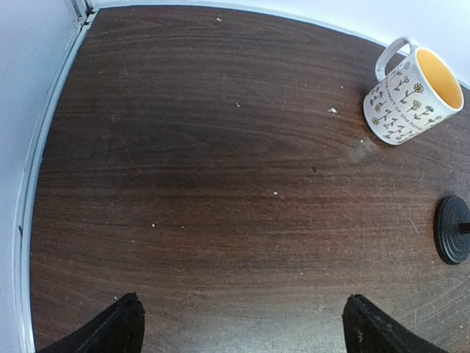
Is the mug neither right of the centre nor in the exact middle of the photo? No.
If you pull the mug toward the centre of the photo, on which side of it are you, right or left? Left.
